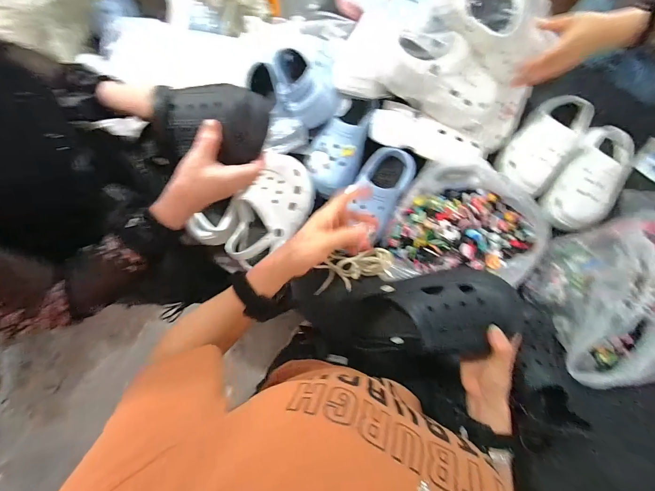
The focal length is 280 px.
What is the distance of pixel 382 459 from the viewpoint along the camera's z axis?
0.195 metres

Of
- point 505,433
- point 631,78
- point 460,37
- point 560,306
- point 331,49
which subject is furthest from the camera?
point 631,78

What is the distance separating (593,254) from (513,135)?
1.028 feet

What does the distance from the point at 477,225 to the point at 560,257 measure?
0.203m

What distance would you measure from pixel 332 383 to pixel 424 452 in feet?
0.271

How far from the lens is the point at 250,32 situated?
2.318 ft

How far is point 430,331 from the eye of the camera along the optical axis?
380mm

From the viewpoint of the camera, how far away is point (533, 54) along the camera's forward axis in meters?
0.539

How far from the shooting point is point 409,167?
0.600 meters

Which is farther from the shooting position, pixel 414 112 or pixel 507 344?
pixel 414 112

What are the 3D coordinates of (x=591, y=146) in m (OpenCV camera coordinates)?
(0.587, -0.220, 0.627)

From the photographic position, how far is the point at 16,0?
63.6 centimetres

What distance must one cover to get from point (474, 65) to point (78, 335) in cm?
182.6

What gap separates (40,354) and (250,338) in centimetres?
95.4

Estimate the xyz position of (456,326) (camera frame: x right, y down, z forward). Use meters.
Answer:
(0.171, 0.107, 0.374)

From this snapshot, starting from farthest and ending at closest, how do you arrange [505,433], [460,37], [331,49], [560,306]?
[331,49]
[560,306]
[460,37]
[505,433]

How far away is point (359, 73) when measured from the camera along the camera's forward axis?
1.961 feet

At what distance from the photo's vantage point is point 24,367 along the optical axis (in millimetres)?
1262

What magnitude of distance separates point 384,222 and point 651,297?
1.786ft

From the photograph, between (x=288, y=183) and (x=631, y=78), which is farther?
(x=631, y=78)

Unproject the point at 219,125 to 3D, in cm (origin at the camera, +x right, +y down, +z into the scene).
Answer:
(-14.1, -15.8, 36.9)

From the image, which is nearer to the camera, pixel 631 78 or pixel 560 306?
pixel 560 306

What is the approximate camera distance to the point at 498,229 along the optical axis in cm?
59.0
